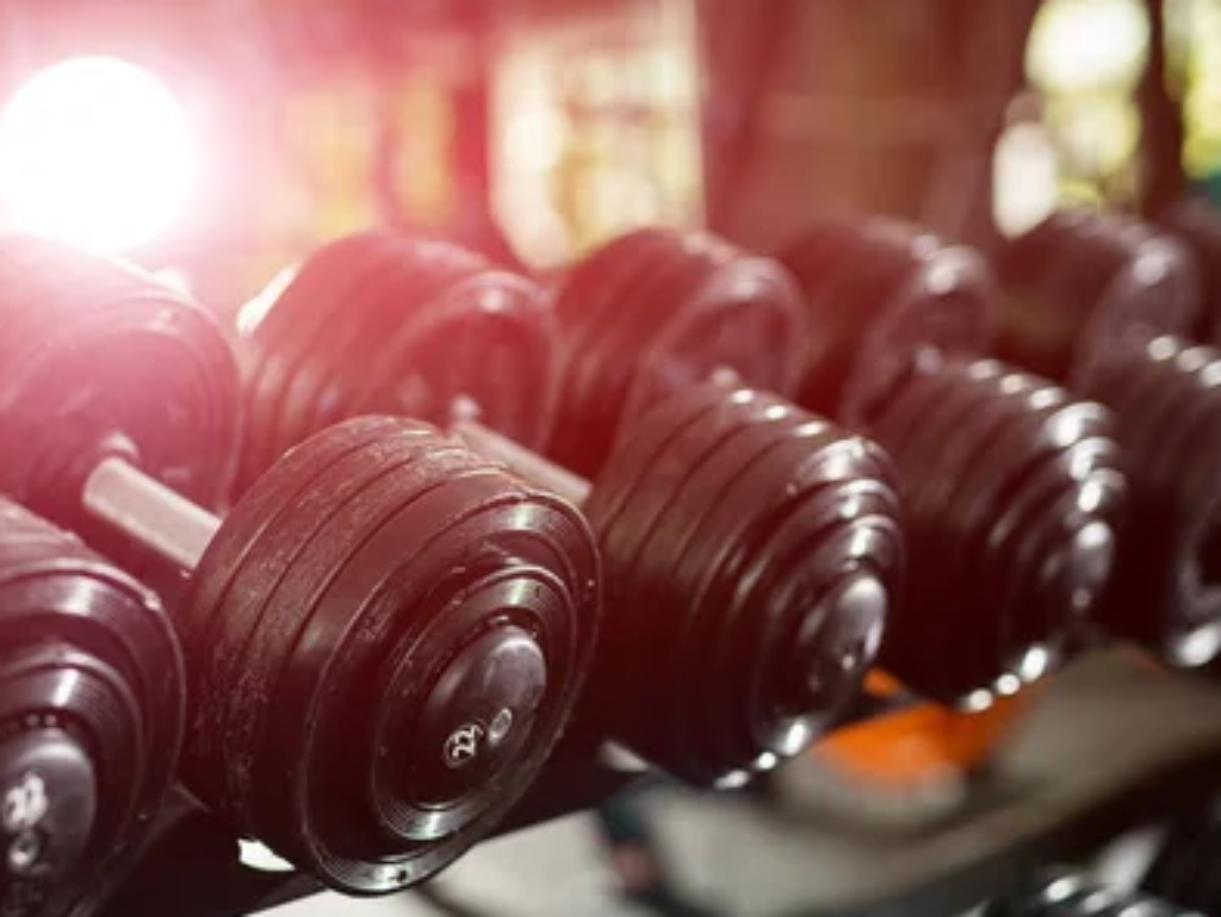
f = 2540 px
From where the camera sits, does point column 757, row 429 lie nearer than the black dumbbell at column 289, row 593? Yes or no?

no

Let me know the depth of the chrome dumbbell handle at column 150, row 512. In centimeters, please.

Roughly 119.7 centimeters from the viewpoint.

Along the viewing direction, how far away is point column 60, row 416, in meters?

1.212 meters or so.

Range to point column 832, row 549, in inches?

49.2 inches from the camera.

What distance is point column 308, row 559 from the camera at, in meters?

I'd say 1.080 meters.

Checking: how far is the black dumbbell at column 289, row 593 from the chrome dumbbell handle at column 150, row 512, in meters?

~0.143 meters

